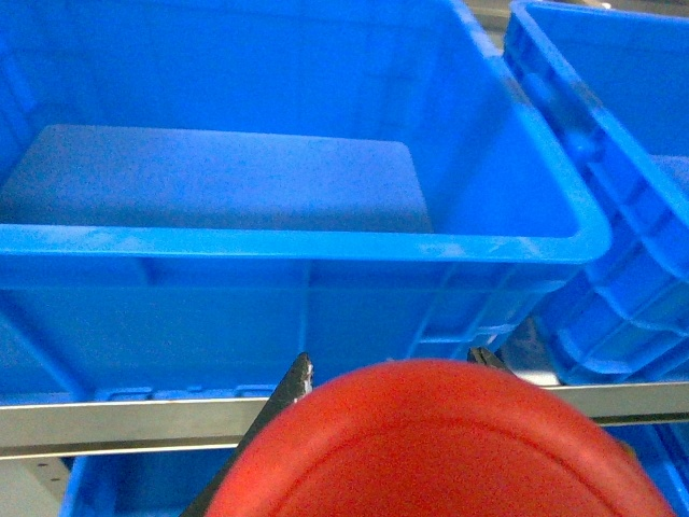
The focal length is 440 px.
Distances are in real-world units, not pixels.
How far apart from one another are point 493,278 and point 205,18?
356mm

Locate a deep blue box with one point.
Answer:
(324, 242)

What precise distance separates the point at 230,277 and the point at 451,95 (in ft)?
0.93

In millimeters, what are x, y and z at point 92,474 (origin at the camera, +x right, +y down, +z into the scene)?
(-362, 281, 599)

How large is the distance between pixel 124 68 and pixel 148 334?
32.3cm

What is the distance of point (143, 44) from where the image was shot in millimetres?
400

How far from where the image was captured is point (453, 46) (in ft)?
1.22

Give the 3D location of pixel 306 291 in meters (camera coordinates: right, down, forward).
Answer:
(-0.021, 0.009, 0.193)

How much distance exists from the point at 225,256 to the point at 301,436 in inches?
4.48

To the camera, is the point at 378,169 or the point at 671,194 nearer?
the point at 671,194

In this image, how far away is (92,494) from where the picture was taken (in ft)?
1.95

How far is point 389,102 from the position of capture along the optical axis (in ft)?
1.52

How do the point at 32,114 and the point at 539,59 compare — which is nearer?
the point at 539,59

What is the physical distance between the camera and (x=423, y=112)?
1.468 feet

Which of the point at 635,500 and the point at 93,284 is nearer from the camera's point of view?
the point at 635,500

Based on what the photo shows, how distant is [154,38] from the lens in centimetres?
39.7

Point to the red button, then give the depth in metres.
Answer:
[441, 453], 0.061 metres

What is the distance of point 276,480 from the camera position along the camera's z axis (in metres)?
0.06

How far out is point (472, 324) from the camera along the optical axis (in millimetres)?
238
